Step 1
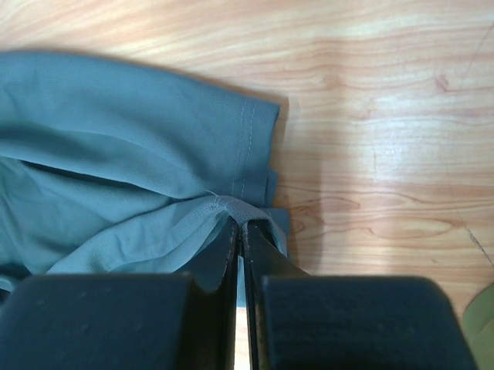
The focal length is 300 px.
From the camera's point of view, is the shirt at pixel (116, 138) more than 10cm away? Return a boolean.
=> true
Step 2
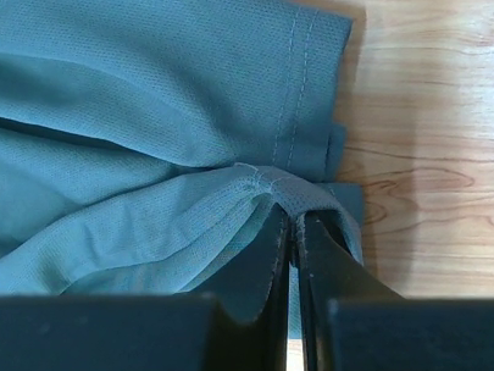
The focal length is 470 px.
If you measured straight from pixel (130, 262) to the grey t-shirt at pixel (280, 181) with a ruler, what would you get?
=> About 11.4cm, straight-line.
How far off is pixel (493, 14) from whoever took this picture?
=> Looks like 14.6cm.
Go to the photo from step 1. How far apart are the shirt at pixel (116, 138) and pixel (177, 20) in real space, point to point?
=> About 9.0cm, straight-line.
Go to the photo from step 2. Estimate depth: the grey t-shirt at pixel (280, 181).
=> Its depth is about 16.2cm.
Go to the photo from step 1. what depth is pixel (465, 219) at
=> Somewhere near 16.6cm.
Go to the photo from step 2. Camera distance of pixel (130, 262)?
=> Roughly 24.5cm from the viewpoint.
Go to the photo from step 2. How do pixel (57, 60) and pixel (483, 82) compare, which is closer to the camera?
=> The closer one is pixel (483, 82).
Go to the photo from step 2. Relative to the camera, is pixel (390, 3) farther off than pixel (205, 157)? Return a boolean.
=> false
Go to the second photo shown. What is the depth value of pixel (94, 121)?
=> Around 21.9cm.
